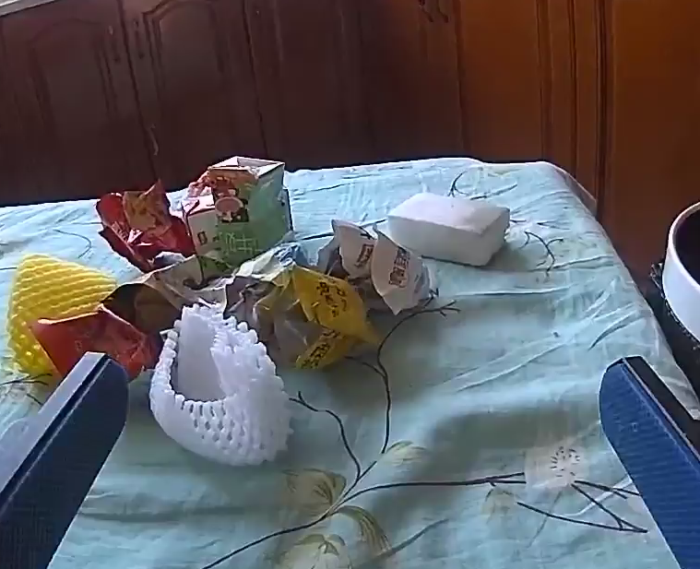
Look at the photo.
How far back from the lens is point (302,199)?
54.5 cm

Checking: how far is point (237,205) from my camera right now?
41.4 cm

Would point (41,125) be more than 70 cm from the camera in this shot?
yes

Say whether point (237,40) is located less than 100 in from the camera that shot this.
yes

